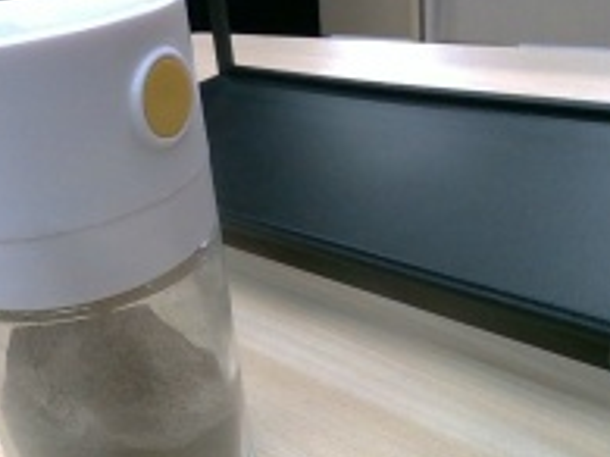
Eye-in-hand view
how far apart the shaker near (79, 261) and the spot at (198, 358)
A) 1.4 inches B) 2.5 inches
A) 1.4 inches

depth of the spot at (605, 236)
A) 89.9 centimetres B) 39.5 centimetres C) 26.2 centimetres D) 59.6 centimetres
C) 26.2 centimetres

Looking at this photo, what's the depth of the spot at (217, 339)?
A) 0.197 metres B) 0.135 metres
B) 0.135 metres

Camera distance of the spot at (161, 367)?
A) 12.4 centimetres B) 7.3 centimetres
A) 12.4 centimetres

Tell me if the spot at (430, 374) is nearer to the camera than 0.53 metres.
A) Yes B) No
A) Yes

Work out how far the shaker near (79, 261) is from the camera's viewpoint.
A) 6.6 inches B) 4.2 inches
B) 4.2 inches

